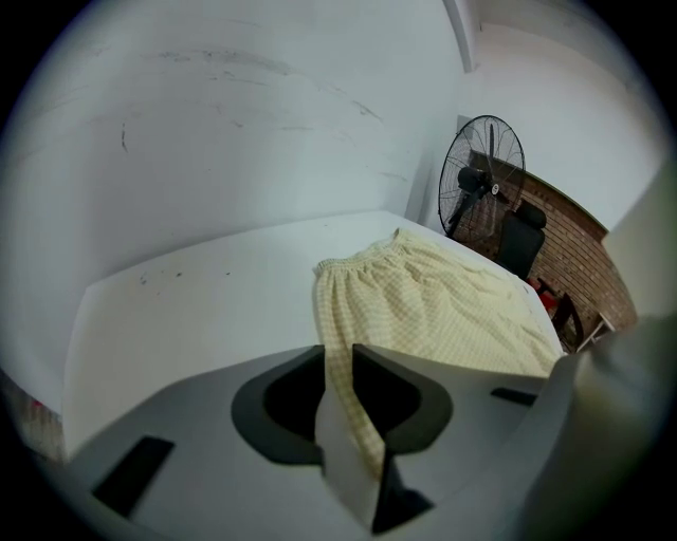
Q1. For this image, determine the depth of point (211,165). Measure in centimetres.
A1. 16.7

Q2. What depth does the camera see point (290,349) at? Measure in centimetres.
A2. 12.4

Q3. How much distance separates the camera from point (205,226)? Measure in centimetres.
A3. 20.7

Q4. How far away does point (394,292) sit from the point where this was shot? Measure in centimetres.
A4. 17.6

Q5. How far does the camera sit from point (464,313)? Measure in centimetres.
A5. 16.9

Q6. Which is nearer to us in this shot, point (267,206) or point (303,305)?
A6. point (303,305)

